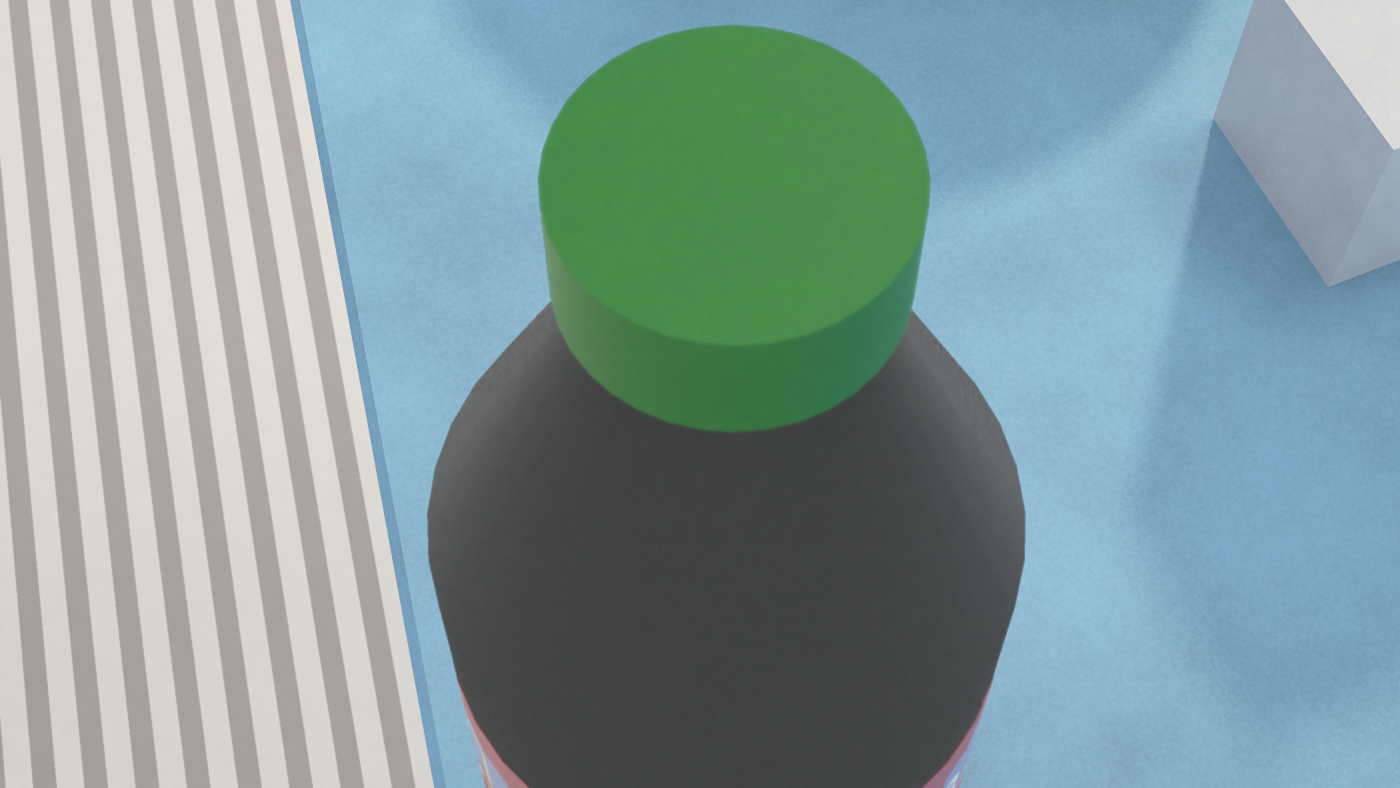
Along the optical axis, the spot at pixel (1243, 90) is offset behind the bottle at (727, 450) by 212 mm.
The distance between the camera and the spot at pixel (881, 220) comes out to 159 mm.
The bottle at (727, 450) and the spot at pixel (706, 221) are 22 mm apart.
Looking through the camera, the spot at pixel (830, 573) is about 182 mm away.
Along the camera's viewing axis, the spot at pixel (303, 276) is 1197 mm out.
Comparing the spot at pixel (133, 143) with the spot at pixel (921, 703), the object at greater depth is the spot at pixel (133, 143).
